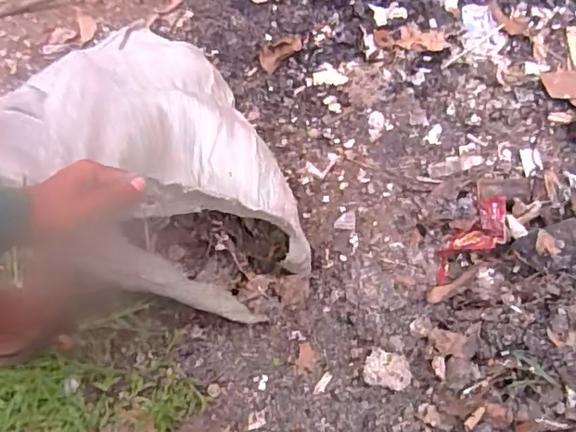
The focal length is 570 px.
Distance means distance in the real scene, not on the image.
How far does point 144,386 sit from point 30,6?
3.477 ft

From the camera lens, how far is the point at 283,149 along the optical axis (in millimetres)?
1161

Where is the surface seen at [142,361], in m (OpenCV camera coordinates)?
(-0.231, 0.236, 0.980)

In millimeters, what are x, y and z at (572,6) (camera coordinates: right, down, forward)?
(634, -466, 1182)

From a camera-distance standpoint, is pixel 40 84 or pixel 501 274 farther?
pixel 40 84

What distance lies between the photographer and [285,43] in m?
1.259

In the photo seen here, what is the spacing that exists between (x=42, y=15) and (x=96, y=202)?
1.030 m

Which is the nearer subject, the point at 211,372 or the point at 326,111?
the point at 211,372

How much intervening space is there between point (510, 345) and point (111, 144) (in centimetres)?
67.6

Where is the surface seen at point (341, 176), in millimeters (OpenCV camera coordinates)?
(107, -76, 1099)

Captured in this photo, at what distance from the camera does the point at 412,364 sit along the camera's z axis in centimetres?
89.4

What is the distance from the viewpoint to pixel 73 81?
42.15 inches

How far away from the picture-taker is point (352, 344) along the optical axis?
925 mm

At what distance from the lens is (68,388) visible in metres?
0.962

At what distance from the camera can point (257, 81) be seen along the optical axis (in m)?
1.250

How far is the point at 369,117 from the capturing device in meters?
1.150

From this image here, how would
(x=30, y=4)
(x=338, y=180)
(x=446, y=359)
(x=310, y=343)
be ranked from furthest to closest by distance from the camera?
(x=30, y=4) > (x=338, y=180) > (x=310, y=343) > (x=446, y=359)

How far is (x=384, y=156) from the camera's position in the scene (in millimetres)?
1101

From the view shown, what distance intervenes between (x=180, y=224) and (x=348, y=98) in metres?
0.462

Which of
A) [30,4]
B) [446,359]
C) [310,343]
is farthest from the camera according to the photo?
[30,4]

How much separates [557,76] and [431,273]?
513mm

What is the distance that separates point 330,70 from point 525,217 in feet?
1.731

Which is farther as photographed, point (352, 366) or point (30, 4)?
point (30, 4)
